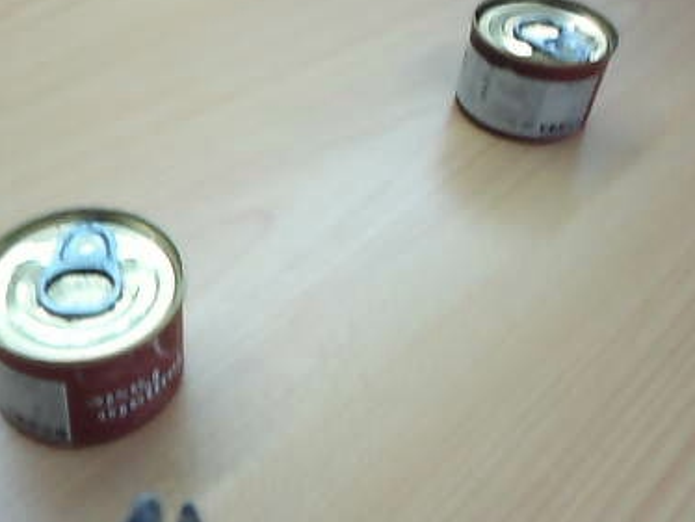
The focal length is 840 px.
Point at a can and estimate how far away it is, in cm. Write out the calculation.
Pixel: (78, 292)
Opposite edges: (77, 210), (77, 444)
Size in pixels = 444 - 210 = 234 px
Actual size ≈ 6.2 cm
Depth = focal length × actual size / size in pixels = 840 × 6.2 / 234 = 22.3 cm
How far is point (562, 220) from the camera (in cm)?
30.0
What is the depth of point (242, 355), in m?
0.249
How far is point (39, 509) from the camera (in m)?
0.211
